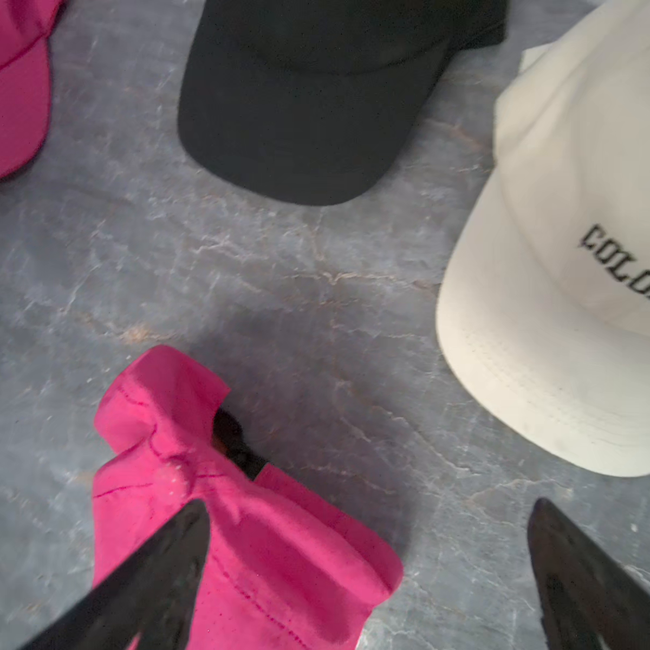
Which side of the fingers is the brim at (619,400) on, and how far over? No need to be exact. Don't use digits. fourteen centimetres right
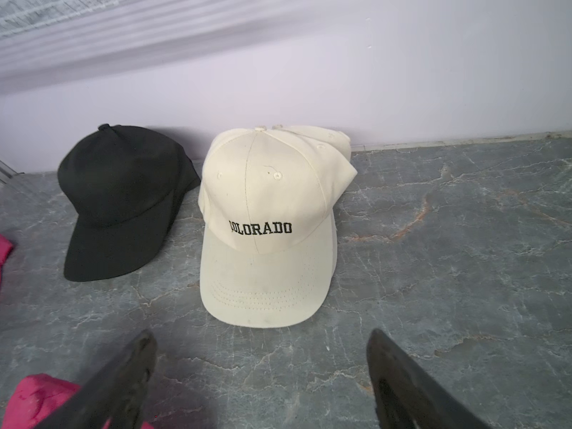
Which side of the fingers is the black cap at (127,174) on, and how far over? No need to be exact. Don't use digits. nineteen centimetres left
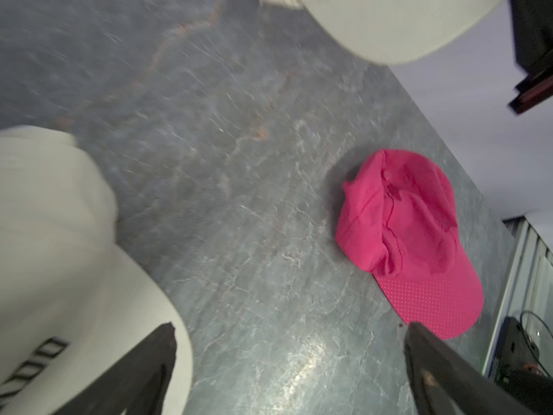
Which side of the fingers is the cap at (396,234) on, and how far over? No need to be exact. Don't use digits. fourteen centimetres right
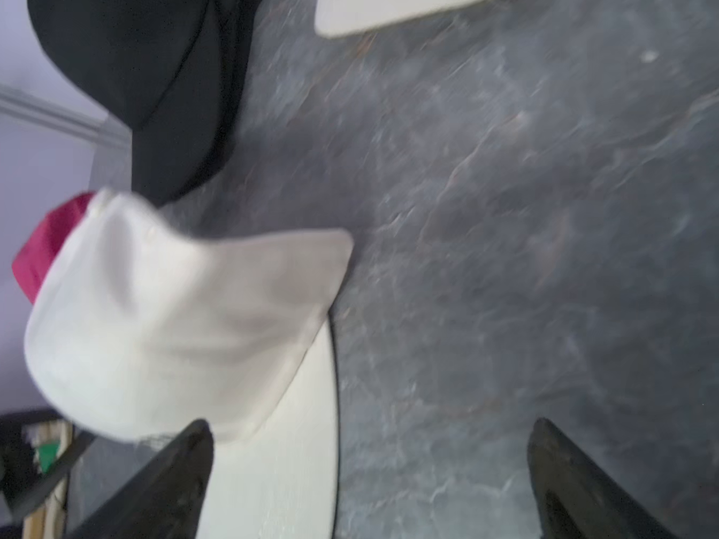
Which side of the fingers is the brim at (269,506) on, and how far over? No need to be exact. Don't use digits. five centimetres left
